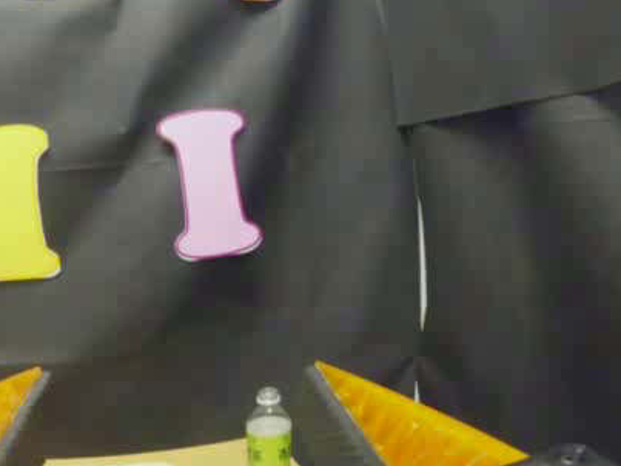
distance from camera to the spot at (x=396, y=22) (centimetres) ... 107.2
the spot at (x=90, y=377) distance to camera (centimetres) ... 86.4
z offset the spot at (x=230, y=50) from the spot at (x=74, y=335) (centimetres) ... 14.6
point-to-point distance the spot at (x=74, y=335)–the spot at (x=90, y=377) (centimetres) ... 10.1
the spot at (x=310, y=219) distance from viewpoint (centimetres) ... 109.3
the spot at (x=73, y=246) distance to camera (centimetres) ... 86.2
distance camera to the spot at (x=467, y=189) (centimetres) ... 101.3
